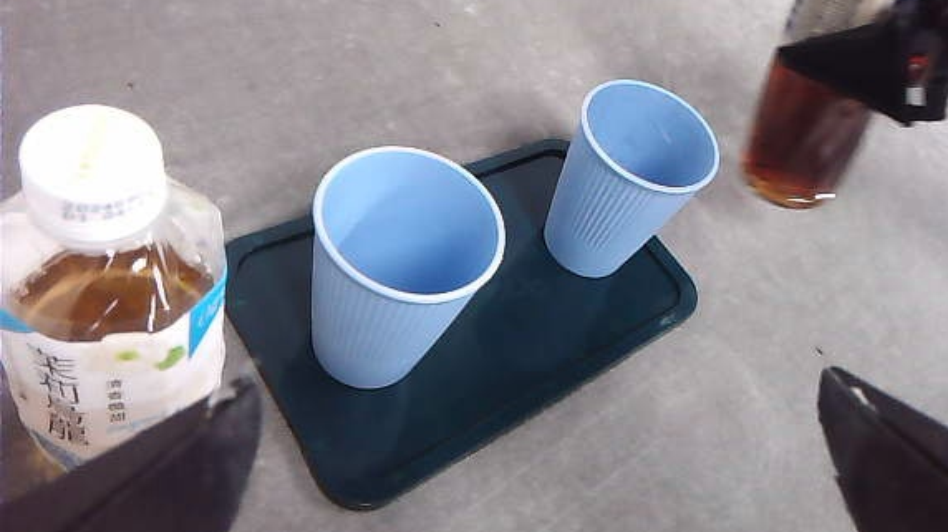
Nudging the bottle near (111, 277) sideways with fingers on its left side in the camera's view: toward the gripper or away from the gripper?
Toward the gripper
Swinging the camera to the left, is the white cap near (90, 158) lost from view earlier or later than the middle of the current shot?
Later
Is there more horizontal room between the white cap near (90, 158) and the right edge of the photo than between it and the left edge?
Yes
